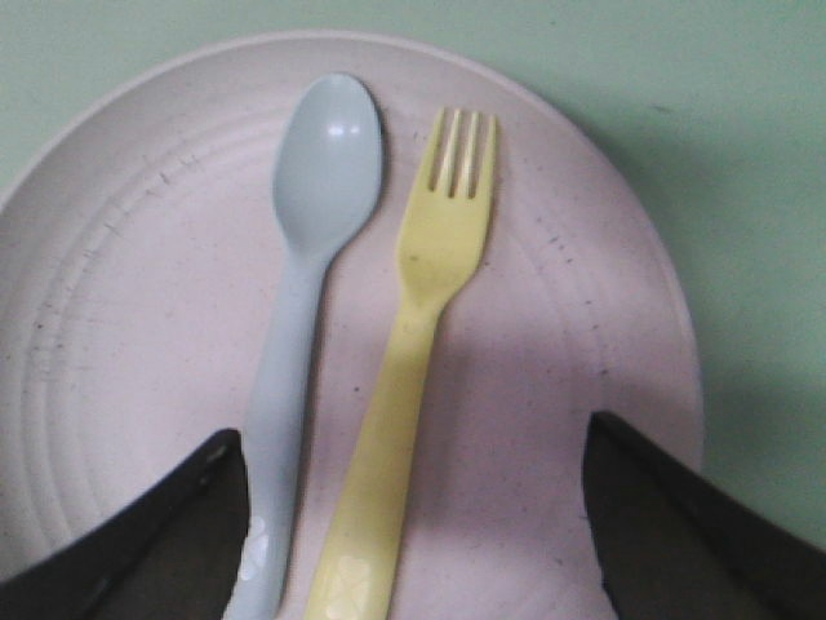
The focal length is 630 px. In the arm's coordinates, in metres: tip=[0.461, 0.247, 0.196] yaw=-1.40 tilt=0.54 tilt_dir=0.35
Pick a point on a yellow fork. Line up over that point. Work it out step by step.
Yellow fork: pixel (440, 246)
Where the gripper would land: (450, 446)
Error right in the image ≈ -0.001 m
Error up in the image ≈ 0.058 m
Image right, in the arm's axes = (cos(yaw), sin(yaw)) = (cos(-1.40), sin(-1.40)) = (0.170, -0.985)
Image up, in the arm's axes = (-sin(yaw), cos(yaw)) = (0.985, 0.170)
Move = error right × image right + error up × image up = -0.001 × (0.170, -0.985) + 0.058 × (0.985, 0.170) = (0.057, 0.011) m
Target = tip + move = (0.461, 0.247) + (0.057, 0.011) = (0.518, 0.258) m
Length of the move = √(0.057² + 0.011²) = 0.058 m
Already lined up (within 0.02 m)? 0.058 ≥ 0.02, so no
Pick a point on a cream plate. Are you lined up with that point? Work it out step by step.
Cream plate: pixel (142, 251)
Where the gripper would land: (450, 446)
Error right in the image ≈ -0.092 m
Error up in the image ≈ 0.061 m
Image right, in the arm's axes = (cos(yaw), sin(yaw)) = (cos(-1.40), sin(-1.40)) = (0.170, -0.985)
Image up, in the arm's axes = (-sin(yaw), cos(yaw)) = (0.985, 0.170)
Move = error right × image right + error up × image up = -0.092 × (0.170, -0.985) + 0.061 × (0.985, 0.170) = (0.044, 0.101) m
Target = tip + move = (0.461, 0.247) + (0.044, 0.101) = (0.505, 0.348) m
Length of the move = √(0.044² + 0.101²) = 0.110 m
Lined up (within 0.02 m)? 0.110 ≥ 0.02, so no
